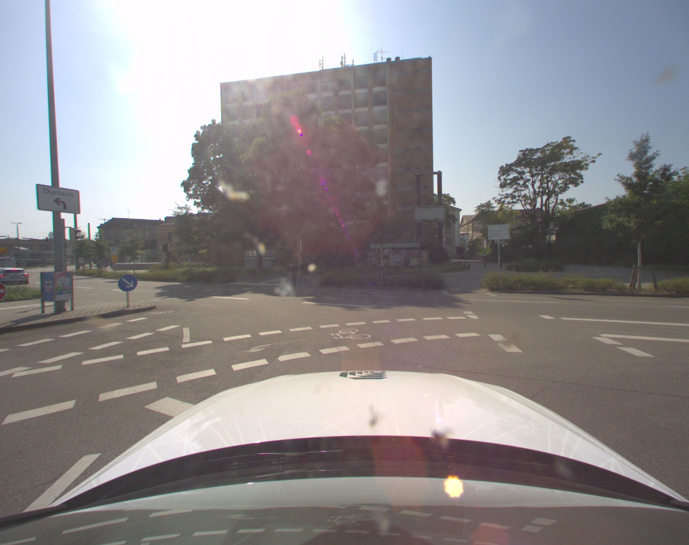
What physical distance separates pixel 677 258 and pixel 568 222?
9.47 m

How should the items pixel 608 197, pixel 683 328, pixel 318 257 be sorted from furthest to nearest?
pixel 318 257 > pixel 608 197 > pixel 683 328

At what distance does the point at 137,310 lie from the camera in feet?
32.6

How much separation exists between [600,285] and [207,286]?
2331cm

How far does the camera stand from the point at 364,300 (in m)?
11.5

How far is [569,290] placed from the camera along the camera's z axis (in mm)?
12662

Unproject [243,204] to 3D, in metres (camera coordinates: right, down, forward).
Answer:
(-9.28, -6.24, 26.70)

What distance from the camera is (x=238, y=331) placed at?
21.9ft

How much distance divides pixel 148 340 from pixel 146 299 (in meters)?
8.53

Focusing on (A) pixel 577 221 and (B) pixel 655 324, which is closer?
(B) pixel 655 324

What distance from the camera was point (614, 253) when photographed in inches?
991

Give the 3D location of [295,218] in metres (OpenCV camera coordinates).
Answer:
(-4.85, -5.38, 28.88)

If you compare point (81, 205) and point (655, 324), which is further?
point (81, 205)

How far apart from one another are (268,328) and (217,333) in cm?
108

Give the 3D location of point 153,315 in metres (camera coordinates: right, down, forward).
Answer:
(-5.81, 1.28, 9.08)

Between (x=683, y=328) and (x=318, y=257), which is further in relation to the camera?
(x=318, y=257)

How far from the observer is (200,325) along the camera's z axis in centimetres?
740

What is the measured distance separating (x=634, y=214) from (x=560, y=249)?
24712 millimetres

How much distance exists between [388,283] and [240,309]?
30.1 ft

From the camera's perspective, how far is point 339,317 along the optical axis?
26.2 ft

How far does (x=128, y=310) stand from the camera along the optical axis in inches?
389

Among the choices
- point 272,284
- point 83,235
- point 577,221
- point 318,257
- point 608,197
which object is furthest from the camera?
point 83,235

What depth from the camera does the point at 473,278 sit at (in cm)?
1879
